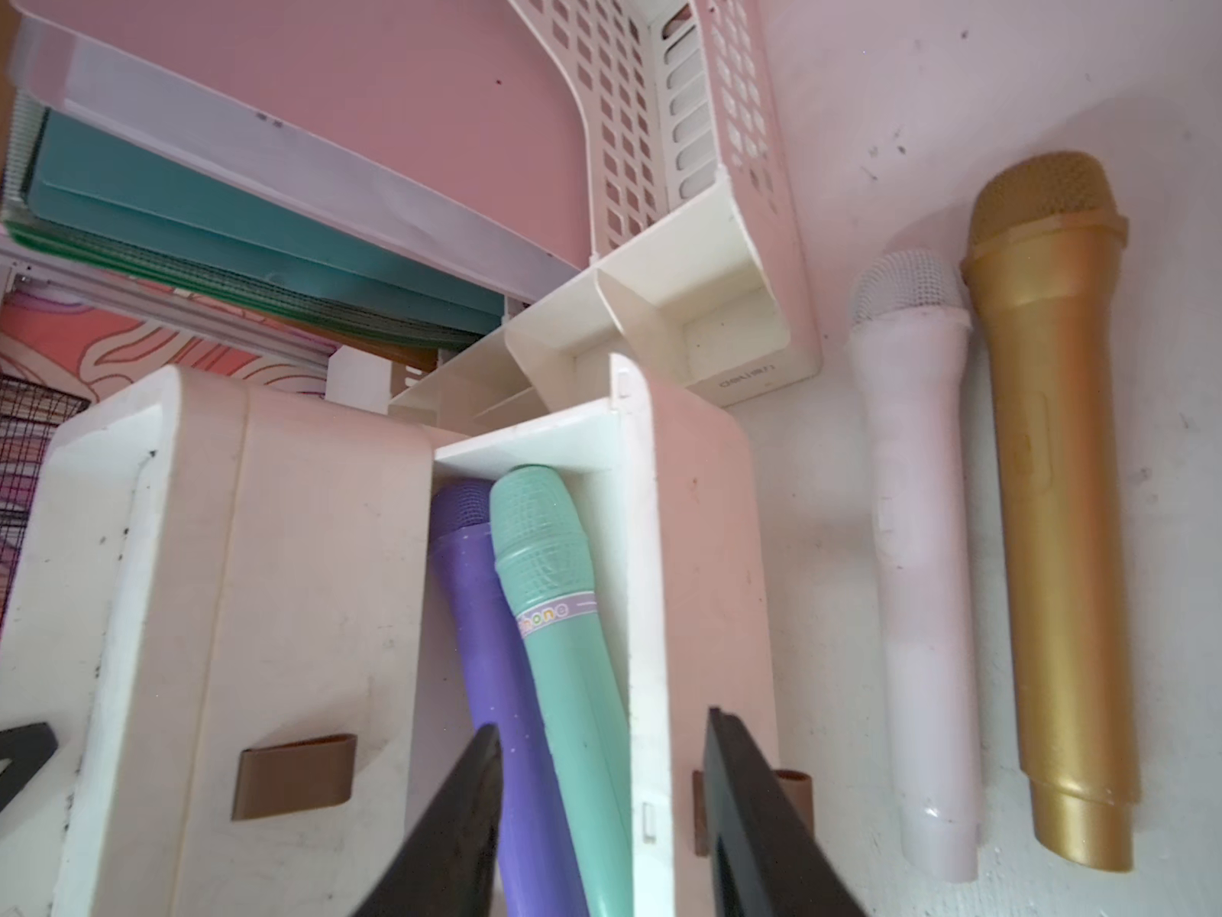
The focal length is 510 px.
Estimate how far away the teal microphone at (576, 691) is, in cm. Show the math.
Real size ~ 3.3 cm
Endpoints: (539, 701), (614, 681)
Apparent size = sqrt((614 - 539)**2 + (701 - 681)**2) = 78 px
Depth = focal length * real size / apparent size = 510 * 3.3 / 78 = 21.6 cm
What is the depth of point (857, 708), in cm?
24.1
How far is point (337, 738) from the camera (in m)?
0.198
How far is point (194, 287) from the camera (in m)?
0.304
